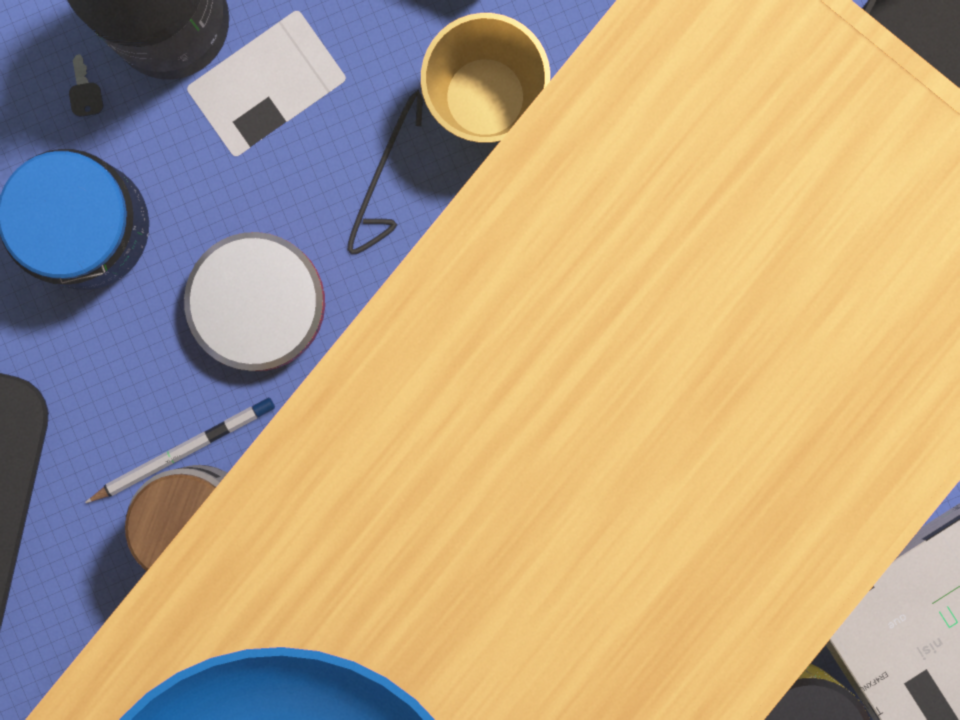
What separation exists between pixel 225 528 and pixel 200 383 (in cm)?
68.7

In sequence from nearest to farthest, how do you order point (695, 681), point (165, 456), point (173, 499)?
1. point (695, 681)
2. point (173, 499)
3. point (165, 456)

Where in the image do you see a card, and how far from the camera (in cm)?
[266, 83], 159.8 cm

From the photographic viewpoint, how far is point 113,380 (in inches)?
62.85

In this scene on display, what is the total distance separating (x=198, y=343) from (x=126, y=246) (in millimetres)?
83

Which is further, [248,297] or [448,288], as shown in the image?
[248,297]

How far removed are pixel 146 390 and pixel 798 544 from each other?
29.72 inches

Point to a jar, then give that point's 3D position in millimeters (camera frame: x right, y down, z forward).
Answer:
(73, 220), at (-239, -82, 1498)

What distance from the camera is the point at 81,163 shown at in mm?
1499

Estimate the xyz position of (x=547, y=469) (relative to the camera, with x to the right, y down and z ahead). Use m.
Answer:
(0.024, 0.039, 0.916)

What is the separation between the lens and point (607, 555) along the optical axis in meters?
0.915

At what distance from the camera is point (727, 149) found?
917 mm

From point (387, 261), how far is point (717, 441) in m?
0.702

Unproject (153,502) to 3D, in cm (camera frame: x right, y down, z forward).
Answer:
(-18.9, 8.3, 148.0)

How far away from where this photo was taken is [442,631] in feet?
3.002

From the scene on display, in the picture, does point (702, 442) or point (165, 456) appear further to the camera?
point (165, 456)

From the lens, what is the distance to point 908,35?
1595mm

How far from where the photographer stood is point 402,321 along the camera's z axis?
3.007 ft

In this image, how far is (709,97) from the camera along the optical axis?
0.918 m
